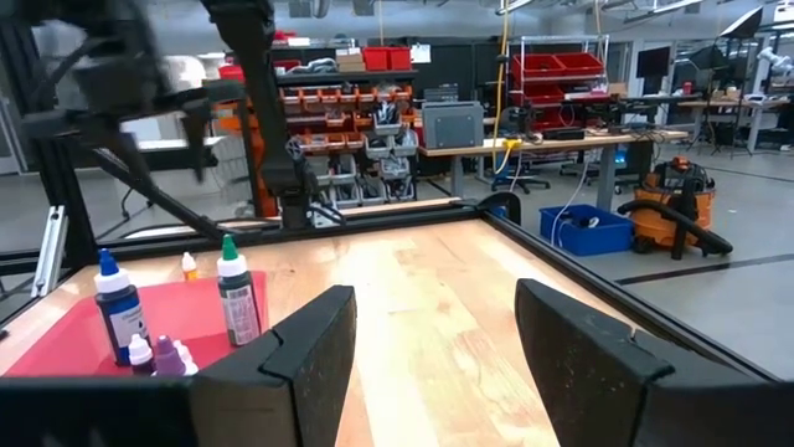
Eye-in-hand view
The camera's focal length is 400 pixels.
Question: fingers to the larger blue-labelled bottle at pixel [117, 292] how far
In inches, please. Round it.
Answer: 16

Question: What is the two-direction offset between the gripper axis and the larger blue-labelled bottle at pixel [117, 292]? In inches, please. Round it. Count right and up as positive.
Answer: -11, -6

